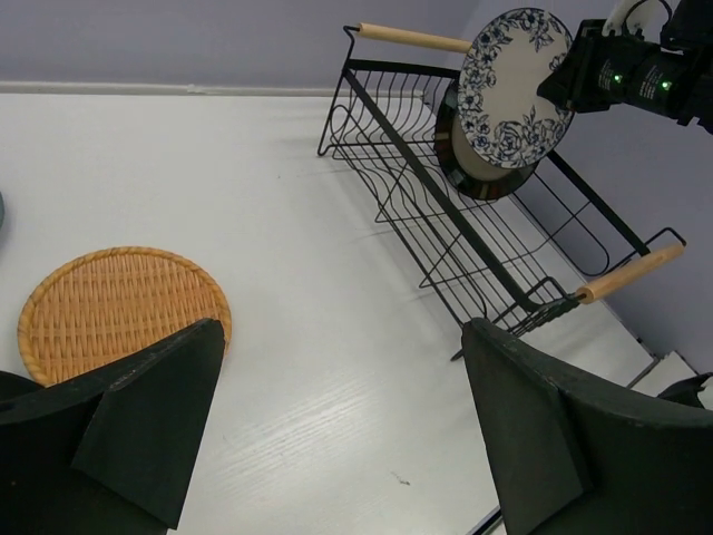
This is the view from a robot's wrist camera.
Q1. how much farther is the dark plate at (474, 182) compared to the orange plate at (117, 313)
Tell me briefly.
A1. About 35.2 cm.

Q2. camera to the point at (26, 64) longer than camera to the point at (321, 398)? Yes or no?
A2. yes

Q3. Is the point at (404, 283) further away from the camera than the point at (296, 350)? Yes or no?
A3. yes

Q4. What's the range from the camera to the point at (440, 128)? Answer in a sentence.
A4. It's roughly 78.4 cm from the lens.

Q5. If I'm looking through this camera, how far away is the point at (137, 93)? Answer in a sentence.
A5. That's 63.7 cm.

